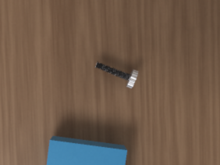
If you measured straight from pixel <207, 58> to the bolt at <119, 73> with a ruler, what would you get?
Roughly 7.0 cm.
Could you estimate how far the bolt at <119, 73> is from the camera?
Roughly 26.8 cm.
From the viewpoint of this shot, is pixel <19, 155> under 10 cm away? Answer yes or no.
No.
